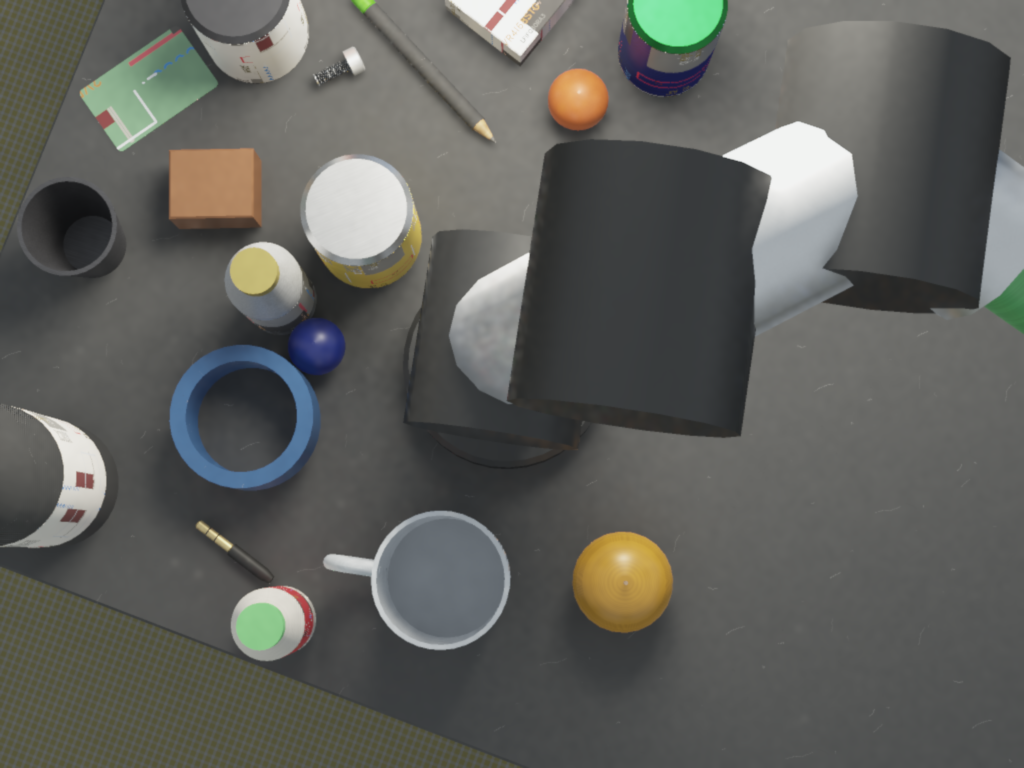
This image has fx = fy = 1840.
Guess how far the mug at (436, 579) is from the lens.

1.28 meters

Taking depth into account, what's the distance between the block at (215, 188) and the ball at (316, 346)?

0.13 meters

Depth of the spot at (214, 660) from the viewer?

1.89 meters

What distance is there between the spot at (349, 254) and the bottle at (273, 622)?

0.24 meters

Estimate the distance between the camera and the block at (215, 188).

1.27 meters

